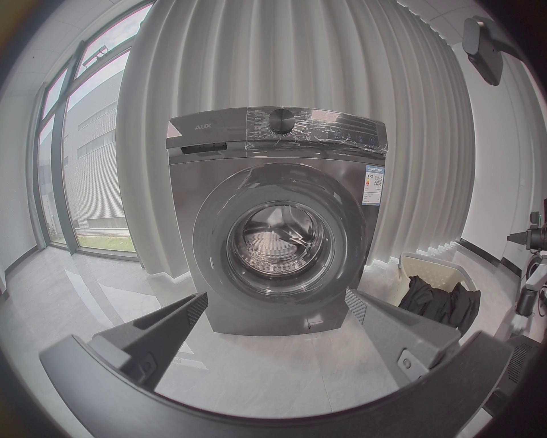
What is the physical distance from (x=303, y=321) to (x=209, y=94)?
44.49 inches

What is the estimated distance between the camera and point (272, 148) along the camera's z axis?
31.8cm

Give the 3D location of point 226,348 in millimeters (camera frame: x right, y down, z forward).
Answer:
(-201, 557, 495)

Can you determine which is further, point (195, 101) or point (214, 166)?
point (195, 101)

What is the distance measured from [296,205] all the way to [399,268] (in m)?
0.563

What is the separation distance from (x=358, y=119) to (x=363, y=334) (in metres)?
0.857

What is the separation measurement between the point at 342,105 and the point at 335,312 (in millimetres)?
1012

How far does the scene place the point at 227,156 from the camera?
1.059 ft

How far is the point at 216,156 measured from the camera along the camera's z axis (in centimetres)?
32.3

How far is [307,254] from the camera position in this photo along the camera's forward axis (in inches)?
19.65

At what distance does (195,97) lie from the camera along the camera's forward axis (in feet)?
1.908

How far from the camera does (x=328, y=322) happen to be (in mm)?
533

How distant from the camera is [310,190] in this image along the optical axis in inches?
12.83

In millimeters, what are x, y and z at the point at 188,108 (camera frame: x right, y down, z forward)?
(-437, -573, 590)

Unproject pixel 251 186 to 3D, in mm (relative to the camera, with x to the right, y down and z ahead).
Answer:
(-47, -71, 319)

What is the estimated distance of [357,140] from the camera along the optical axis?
30.8cm

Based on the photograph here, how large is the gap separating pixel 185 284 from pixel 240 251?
2.284ft

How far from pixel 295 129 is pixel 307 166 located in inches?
3.68

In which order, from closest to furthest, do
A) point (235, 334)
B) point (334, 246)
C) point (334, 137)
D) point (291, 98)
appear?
point (334, 137), point (334, 246), point (235, 334), point (291, 98)

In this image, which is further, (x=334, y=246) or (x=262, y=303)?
(x=262, y=303)

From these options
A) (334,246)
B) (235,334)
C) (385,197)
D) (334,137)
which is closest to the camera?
(334,137)

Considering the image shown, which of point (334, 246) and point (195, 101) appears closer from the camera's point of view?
point (334, 246)

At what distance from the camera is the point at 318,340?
0.533m
